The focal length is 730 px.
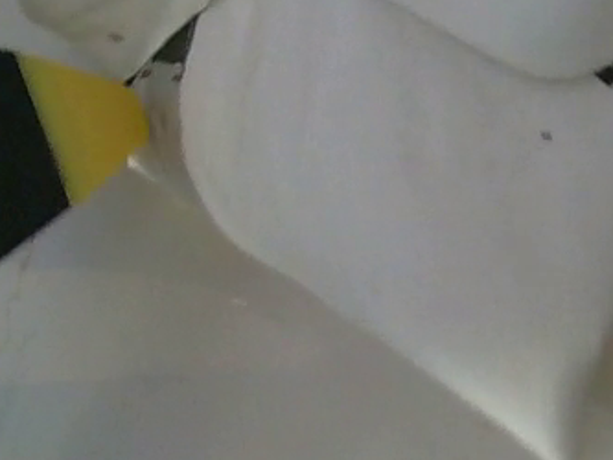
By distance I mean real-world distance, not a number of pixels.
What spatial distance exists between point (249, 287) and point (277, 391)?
32 mm

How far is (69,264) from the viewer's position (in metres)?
0.300

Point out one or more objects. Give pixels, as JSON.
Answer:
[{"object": "t-shirt", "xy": [415, 221]}]

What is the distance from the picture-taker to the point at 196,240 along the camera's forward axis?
0.239m

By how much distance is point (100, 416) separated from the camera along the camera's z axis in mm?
274

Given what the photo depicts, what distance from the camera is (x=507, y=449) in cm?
15.0

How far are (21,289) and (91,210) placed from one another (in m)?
0.066

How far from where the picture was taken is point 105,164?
0.616 feet

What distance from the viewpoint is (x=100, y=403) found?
0.900ft

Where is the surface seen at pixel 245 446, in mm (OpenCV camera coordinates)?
(-18, 64, 212)

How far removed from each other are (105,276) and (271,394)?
0.330 feet

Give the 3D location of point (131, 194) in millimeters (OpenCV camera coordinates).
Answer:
(-61, -12, 270)

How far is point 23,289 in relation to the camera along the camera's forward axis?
32.8 centimetres

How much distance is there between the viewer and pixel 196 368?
23.3 cm

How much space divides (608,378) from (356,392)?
0.068 meters
